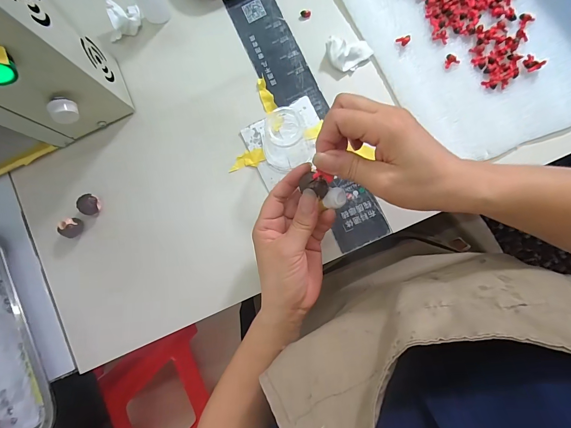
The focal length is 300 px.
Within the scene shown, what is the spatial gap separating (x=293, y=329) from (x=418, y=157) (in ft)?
0.60

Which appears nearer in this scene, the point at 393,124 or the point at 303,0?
the point at 393,124

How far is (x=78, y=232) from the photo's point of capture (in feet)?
1.18

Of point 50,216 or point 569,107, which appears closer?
point 569,107

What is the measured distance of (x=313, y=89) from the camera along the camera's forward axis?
1.180 ft

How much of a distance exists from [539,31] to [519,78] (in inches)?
2.24

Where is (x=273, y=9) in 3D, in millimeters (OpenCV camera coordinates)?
(-16, -255, 373)

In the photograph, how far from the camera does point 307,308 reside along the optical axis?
0.928ft

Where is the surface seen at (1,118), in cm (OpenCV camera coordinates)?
(-29.0, -9.7, 29.7)

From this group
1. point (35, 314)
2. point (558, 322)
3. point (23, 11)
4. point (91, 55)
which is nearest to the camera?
point (558, 322)

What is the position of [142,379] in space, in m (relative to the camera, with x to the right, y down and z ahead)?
(-0.369, 0.428, 0.769)

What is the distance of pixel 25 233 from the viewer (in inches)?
14.70

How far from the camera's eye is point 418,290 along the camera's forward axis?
0.807ft

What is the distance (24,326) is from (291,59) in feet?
1.48

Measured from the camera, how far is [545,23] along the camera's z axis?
1.111 feet

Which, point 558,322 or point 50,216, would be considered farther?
point 50,216

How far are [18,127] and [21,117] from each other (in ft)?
0.06

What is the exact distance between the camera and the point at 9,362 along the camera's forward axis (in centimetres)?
35.3

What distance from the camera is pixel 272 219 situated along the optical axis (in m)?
0.28

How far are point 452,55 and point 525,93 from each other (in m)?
0.09

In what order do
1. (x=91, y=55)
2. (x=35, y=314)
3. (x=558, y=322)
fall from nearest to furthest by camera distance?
1. (x=558, y=322)
2. (x=91, y=55)
3. (x=35, y=314)

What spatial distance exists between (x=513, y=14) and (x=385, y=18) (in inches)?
5.26

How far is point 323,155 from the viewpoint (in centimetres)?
23.5
